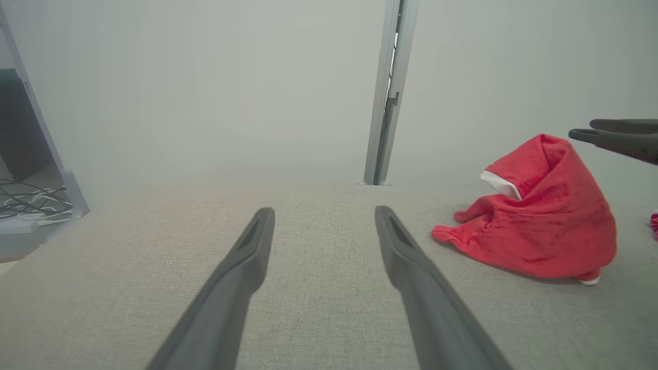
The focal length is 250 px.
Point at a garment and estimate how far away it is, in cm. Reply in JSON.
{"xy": [534, 220], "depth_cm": 25.6}
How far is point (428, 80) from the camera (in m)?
0.642
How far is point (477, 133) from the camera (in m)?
0.700
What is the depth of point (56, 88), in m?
0.659
